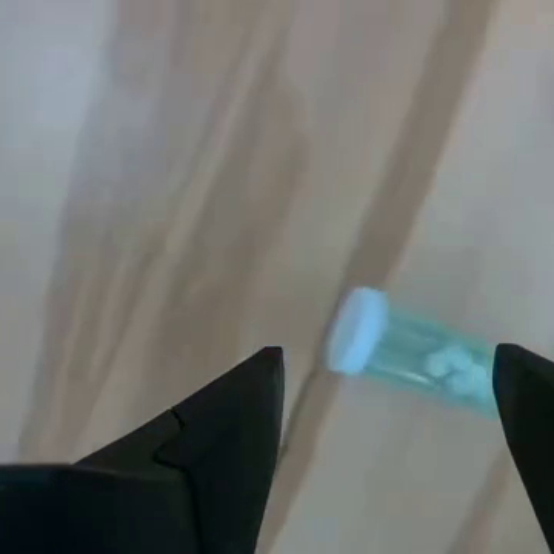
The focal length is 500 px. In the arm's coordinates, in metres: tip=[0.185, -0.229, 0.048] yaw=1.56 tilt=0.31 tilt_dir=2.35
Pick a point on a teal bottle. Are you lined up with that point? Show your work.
Teal bottle: at (414, 350)
Spot straight below the gripper: (336, 317)
Error right in the picture ~ 0.024 m
Error up in the picture ~ -0.011 m
Picture right, in the arm's axes = (cos(yaw), sin(yaw)) = (cos(1.56), sin(1.56)) = (0.011, 1.000)
Picture up, in the arm's axes = (-sin(yaw), cos(yaw)) = (-1.000, 0.011)
Move = error right * picture right + error up * picture up = 0.024 * (0.011, 1.000) + (-0.011) * (-1.000, 0.011) = (0.011, 0.024) m
Target = tip + move = (0.185, -0.229) + (0.011, 0.024) = (0.196, -0.205) m
Length of the move = sqrt(0.011**2 + 0.024**2) = 0.026 m
Lined up (within 0.02 m)? 0.026 >= 0.02, so no
